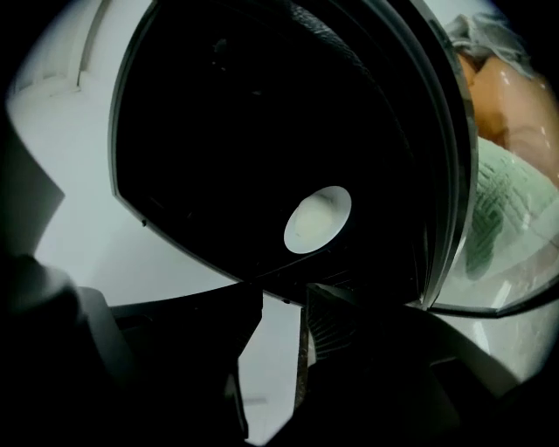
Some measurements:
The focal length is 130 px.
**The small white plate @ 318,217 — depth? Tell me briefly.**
The small white plate @ 318,217 is at a depth of 21.4 cm.

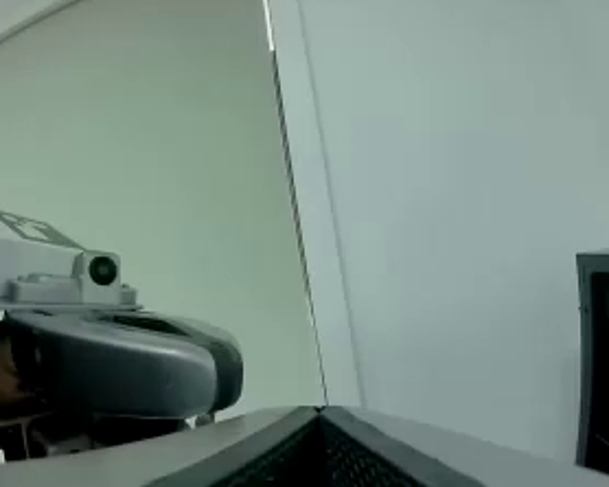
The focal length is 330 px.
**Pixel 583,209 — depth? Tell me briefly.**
Pixel 583,209 is at a depth of 82.4 cm.

